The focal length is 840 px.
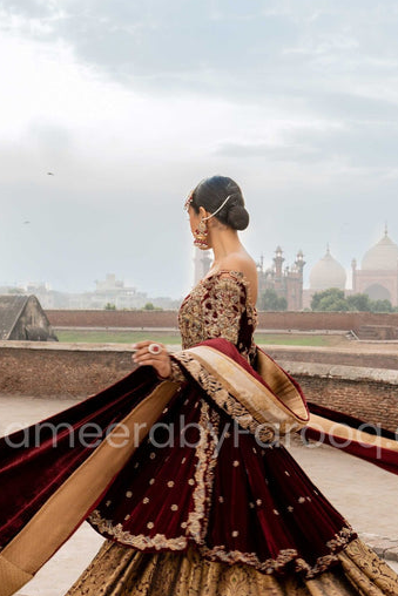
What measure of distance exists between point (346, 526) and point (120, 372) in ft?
37.1

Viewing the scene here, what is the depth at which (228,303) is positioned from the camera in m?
3.22

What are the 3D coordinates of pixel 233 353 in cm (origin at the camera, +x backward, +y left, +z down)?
(-310, -13, 21)

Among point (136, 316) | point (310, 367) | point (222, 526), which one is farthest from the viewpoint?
point (136, 316)

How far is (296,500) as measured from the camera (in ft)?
10.2

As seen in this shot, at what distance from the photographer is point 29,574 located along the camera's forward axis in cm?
313

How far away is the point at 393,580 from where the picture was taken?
3.20m

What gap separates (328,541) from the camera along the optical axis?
3095 mm

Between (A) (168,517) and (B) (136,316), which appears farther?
(B) (136,316)

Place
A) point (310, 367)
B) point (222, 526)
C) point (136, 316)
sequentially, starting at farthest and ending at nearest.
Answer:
1. point (136, 316)
2. point (310, 367)
3. point (222, 526)

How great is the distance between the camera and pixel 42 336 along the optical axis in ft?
66.5

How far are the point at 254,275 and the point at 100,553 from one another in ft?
4.18

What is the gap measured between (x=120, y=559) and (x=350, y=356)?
21158 mm

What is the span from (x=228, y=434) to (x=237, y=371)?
257 mm

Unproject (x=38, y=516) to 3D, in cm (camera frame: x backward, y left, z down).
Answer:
(-313, 60, 81)

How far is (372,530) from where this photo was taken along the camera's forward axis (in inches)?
272

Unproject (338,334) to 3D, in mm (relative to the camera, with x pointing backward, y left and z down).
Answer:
(-40837, -6815, 1816)

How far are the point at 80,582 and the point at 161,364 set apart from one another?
1056 millimetres

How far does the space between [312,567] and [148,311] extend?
42.9 metres

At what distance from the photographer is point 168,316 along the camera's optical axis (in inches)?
1762

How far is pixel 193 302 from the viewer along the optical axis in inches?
127

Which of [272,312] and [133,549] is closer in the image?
[133,549]

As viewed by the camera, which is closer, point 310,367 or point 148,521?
point 148,521
